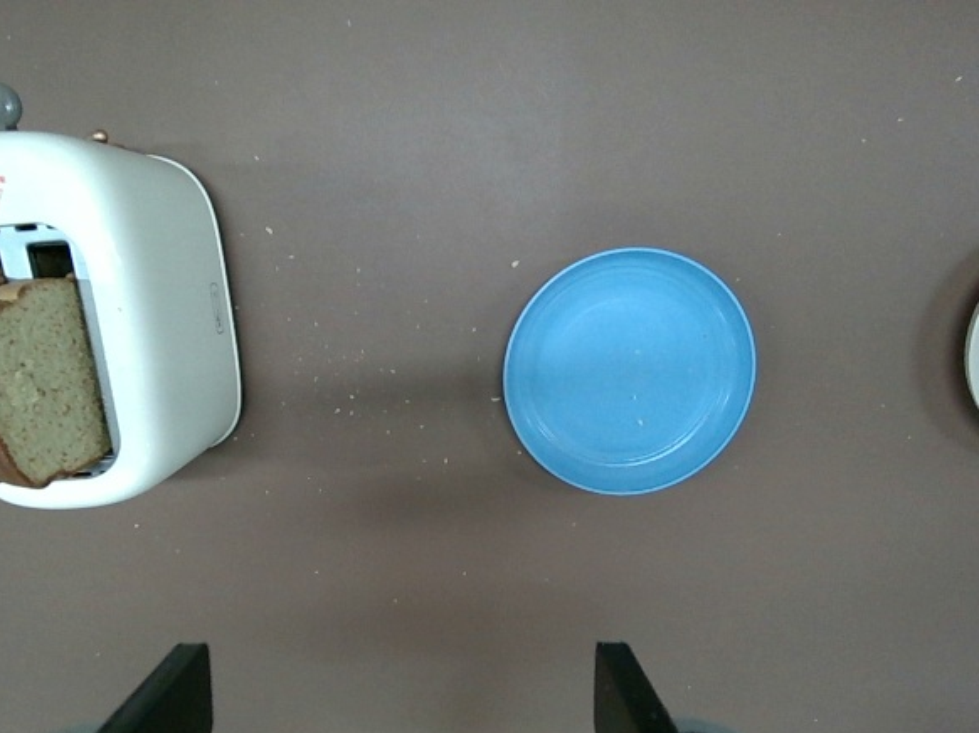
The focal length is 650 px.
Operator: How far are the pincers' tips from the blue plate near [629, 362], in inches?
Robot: 16.2 inches
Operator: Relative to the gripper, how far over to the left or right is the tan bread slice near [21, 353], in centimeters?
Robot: 21.0 centimeters to the left
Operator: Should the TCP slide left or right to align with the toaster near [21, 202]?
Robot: Left
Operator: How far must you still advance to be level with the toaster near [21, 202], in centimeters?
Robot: 20.8 centimeters
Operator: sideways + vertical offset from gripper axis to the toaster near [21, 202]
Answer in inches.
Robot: 8.9 inches to the left / 6.3 inches up
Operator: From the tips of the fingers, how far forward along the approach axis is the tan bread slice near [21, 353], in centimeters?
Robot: 17.7 centimeters
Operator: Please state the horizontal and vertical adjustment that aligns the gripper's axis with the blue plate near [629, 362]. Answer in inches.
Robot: 6.3 inches to the right / 2.7 inches up
